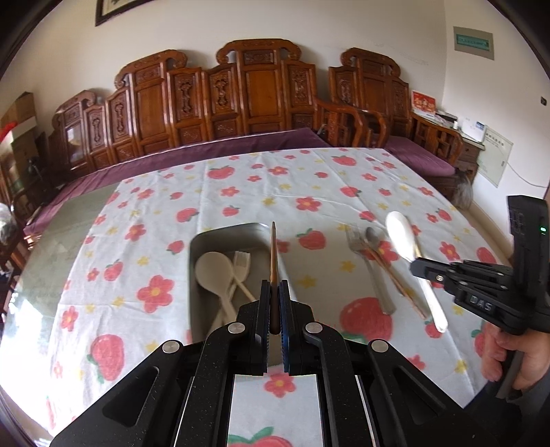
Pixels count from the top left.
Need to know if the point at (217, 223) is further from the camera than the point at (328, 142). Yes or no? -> no
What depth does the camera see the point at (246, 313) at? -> It's roughly 8.7 centimeters from the lens.
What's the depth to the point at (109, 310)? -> The camera is 25.4 centimeters from the point at (109, 310).
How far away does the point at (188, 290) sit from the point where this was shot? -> Looks like 23.1 centimeters.
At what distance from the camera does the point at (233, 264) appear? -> The point at (233, 264) sits about 31.0 centimeters away.
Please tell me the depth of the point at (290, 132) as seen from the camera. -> Its depth is about 115.5 centimeters.
